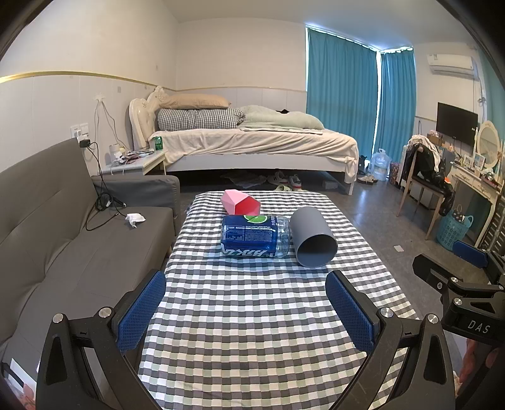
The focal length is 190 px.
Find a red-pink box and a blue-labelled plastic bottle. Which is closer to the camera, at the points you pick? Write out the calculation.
Red-pink box: at (237, 202), depth: about 38.7 cm
Blue-labelled plastic bottle: at (258, 235), depth: about 29.9 cm
Compare the depths: 29.9 < 38.7
Closer to the camera: blue-labelled plastic bottle
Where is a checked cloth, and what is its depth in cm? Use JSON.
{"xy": [248, 332], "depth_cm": 21.0}
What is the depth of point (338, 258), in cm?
32.4
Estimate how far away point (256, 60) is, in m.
2.37
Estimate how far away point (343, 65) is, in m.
2.34
